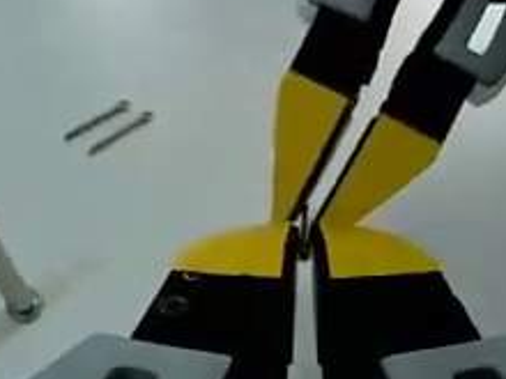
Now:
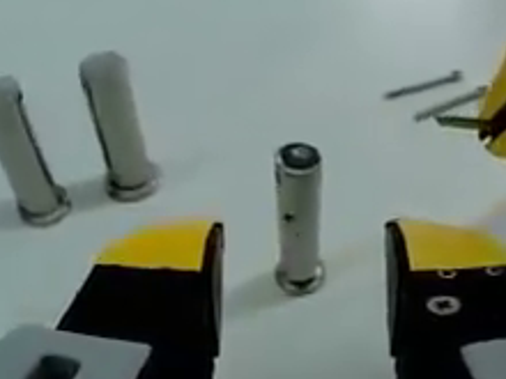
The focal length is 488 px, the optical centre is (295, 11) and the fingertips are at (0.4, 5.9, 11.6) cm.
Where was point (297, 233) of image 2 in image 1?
out of view
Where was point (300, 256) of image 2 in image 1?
[13, 291]
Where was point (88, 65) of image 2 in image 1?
out of view
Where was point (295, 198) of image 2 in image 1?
out of view
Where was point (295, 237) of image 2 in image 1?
out of view
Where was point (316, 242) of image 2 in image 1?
[19, 278]
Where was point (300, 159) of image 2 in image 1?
out of view
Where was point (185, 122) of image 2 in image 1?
out of view
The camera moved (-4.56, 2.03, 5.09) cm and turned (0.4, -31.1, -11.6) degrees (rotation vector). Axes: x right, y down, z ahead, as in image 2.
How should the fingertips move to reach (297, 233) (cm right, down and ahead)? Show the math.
Match in image 1: out of view, so can't triangulate
Depth ≈ 14.2 cm
Right of the camera ≈ 0.1 cm
Down from the camera ≈ 7.0 cm
From the fingertips = (right, down, depth) − fingertips = (0.1, 7.0, 14.2) − (0.4, 5.9, 11.6) = (-0.3, 1.1, 2.6) cm
Between the fingers? no
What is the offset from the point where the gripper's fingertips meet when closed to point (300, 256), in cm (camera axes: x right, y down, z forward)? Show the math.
Match in image 1: (13, 291)
Lens distortion: too large to triangulate
Depth ≈ 14.8 cm
Right of the camera ≈ 0.2 cm
Down from the camera ≈ 8.1 cm
From the fingertips = (right, down, depth) − fingertips = (0.2, 8.1, 14.8) − (0.4, 5.9, 11.6) = (-0.2, 2.2, 3.2) cm
Between the fingers? no
